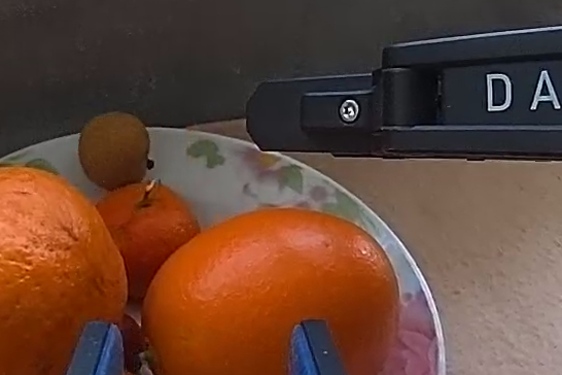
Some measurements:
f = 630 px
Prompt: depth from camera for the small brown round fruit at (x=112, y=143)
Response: about 0.22 m

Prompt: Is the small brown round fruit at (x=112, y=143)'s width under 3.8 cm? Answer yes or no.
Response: yes

